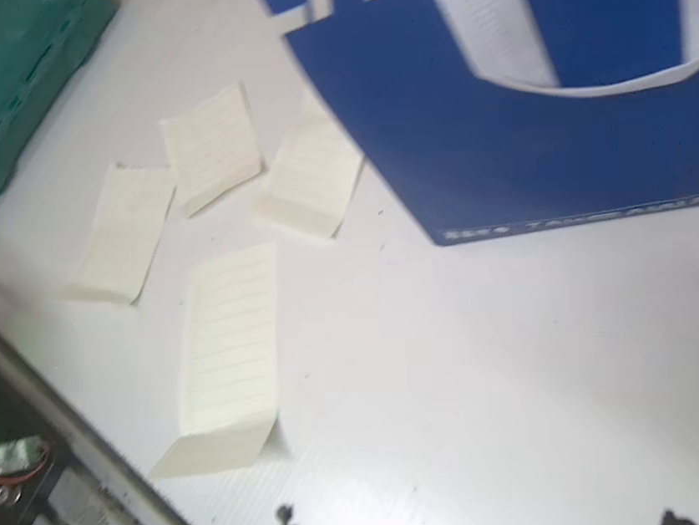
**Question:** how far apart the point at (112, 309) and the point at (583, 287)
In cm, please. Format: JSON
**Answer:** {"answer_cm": 33.1}

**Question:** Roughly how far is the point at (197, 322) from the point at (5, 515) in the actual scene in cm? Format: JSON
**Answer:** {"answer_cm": 16.1}

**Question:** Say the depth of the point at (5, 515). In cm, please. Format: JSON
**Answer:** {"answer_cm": 41.7}

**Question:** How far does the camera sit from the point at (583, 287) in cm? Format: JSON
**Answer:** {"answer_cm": 27.8}

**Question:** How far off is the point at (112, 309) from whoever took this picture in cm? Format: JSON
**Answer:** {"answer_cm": 44.6}

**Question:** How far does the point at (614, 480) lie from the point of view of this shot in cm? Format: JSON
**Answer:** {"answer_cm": 24.6}

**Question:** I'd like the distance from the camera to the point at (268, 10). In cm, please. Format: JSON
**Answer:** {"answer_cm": 19.2}

